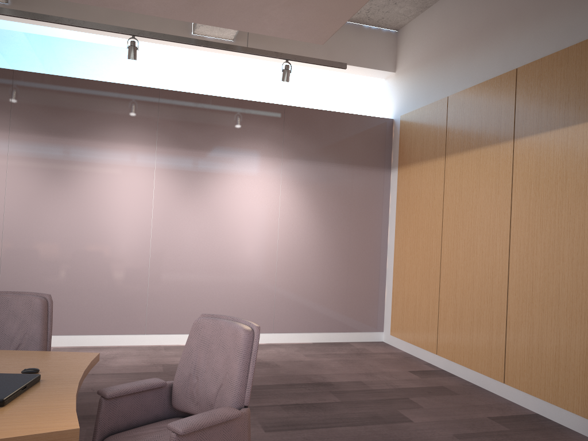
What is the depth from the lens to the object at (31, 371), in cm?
216.7
